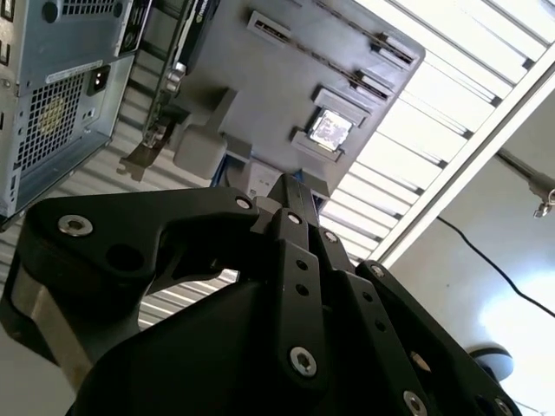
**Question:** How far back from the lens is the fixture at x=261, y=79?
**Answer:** about 329 millimetres

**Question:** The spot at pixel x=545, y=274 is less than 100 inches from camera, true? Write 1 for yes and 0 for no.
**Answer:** 1

